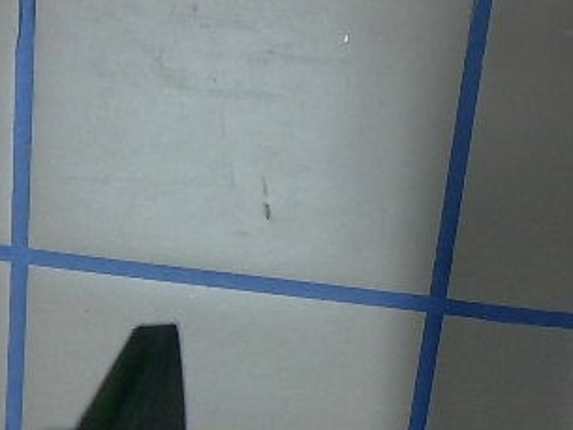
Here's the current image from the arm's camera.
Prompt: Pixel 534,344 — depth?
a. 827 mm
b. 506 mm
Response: b.

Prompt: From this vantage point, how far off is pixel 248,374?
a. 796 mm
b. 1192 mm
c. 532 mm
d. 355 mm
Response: c.

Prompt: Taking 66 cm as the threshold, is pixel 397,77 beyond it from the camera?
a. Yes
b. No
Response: b.

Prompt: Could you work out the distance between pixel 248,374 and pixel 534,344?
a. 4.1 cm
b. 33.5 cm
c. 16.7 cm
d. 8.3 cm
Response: c.

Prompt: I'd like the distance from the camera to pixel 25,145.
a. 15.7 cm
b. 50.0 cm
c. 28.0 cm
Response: b.

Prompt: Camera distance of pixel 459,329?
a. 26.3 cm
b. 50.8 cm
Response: b.

